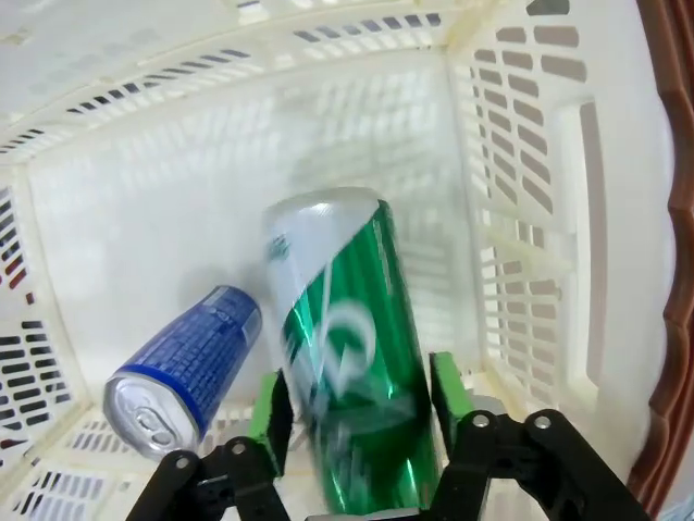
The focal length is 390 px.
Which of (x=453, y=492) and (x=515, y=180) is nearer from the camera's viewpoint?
(x=453, y=492)

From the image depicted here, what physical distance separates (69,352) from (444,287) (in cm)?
31.0

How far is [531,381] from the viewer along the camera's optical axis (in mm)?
216

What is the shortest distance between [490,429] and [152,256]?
9.68 inches

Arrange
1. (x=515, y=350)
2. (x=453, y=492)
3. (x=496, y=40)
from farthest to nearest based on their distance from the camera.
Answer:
(x=515, y=350), (x=496, y=40), (x=453, y=492)

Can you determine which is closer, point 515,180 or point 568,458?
point 568,458

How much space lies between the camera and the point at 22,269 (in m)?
0.243

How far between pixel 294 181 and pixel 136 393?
165mm

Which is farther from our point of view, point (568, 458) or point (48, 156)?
point (48, 156)

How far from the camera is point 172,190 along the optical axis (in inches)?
9.96

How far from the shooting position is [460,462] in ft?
0.299

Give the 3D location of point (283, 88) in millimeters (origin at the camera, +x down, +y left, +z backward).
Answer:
(-114, 42, -244)

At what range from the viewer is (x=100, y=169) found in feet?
0.806

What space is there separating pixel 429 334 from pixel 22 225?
1.110ft

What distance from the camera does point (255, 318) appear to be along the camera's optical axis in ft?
0.863

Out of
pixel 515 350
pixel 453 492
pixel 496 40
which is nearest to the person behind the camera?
pixel 453 492

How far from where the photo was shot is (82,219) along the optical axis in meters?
0.252

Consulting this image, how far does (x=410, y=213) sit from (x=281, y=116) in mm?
109

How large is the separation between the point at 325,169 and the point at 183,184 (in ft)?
0.324

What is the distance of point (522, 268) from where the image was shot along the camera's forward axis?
209 millimetres

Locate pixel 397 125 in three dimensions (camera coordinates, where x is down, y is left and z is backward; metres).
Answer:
(-0.090, -0.034, -0.253)

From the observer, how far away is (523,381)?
0.228 meters

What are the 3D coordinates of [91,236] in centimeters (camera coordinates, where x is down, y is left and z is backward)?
(-1.9, 19.2, -25.5)
